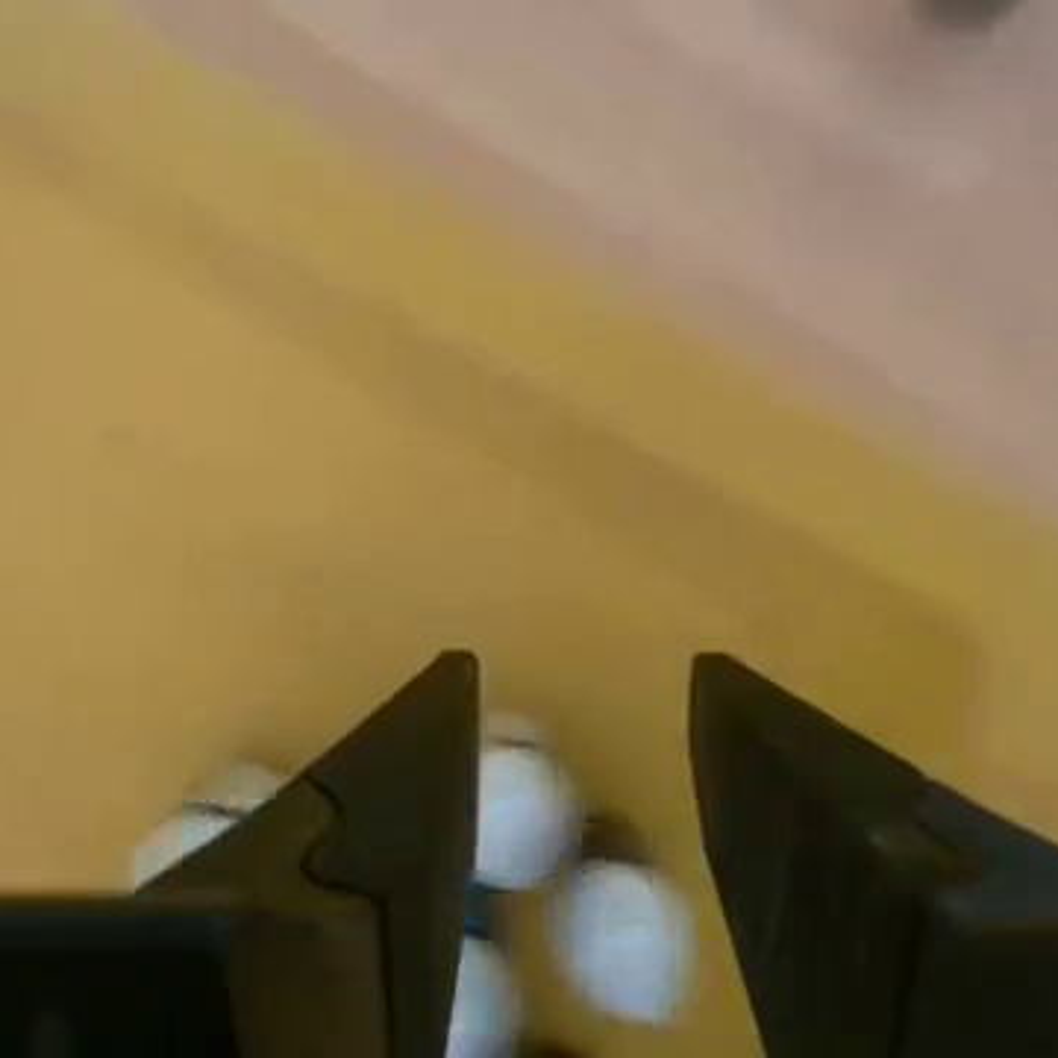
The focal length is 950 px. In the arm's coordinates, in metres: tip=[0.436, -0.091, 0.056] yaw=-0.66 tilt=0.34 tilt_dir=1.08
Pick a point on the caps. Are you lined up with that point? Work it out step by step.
Caps: pixel (518, 815)
Where the gripper would land: (588, 621)
Error right in the picture ≈ -0.012 m
Error up in the picture ≈ -0.031 m
Picture right, in the arm's axes = (cos(yaw), sin(yaw)) = (cos(-0.66), sin(-0.66)) = (0.790, -0.613)
Picture up, in the arm's axes = (-sin(yaw), cos(yaw)) = (0.613, 0.790)
Move = error right × picture right + error up × picture up = -0.012 × (0.790, -0.613) + (-0.031) × (0.613, 0.790) = (-0.028, -0.017) m
New position = tip + move = (0.436, -0.091) + (-0.028, -0.017) = (0.408, -0.108) m
Distance to move = √((-0.028)² + (-0.017)²) = 0.033 m
Lined up (within 0.02 m)? 0.033 ≥ 0.02, so no
